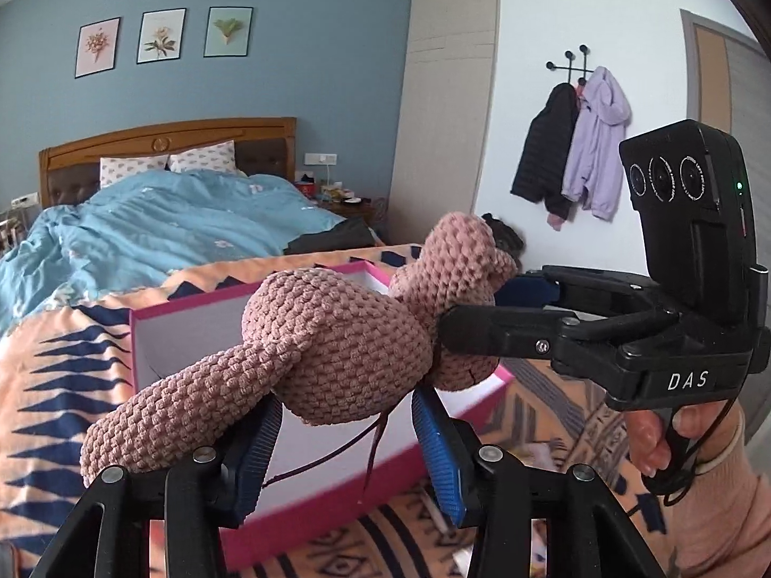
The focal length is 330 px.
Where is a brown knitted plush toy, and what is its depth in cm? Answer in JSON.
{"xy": [341, 350], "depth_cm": 9.1}
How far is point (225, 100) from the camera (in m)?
1.658
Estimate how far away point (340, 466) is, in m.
0.290
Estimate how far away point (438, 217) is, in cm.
211.1
